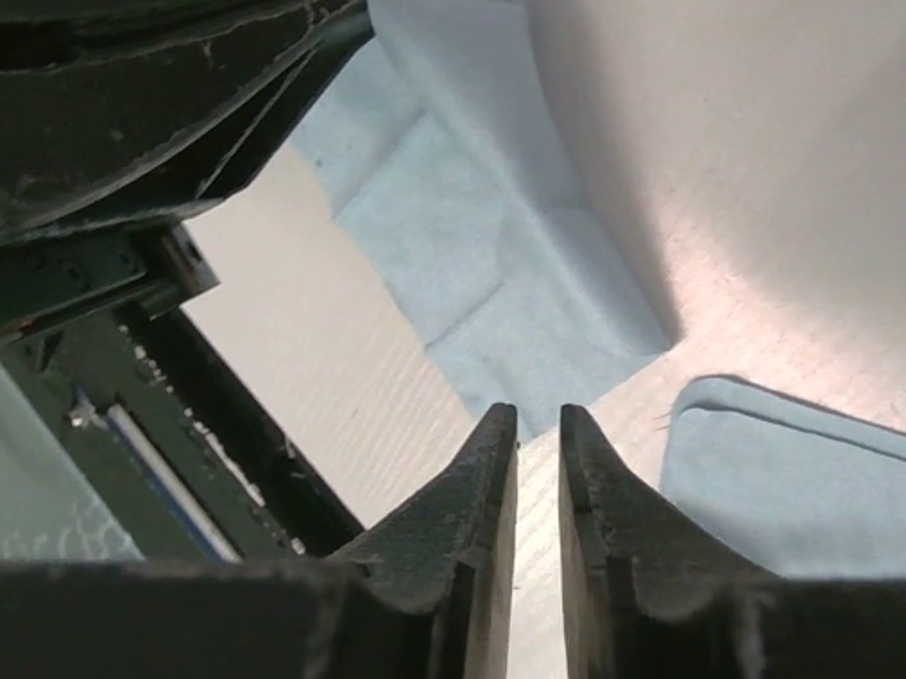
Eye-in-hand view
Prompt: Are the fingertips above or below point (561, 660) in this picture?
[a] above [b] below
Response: a

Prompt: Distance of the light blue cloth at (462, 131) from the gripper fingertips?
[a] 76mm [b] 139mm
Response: a

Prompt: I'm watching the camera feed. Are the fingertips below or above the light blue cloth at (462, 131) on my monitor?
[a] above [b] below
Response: b

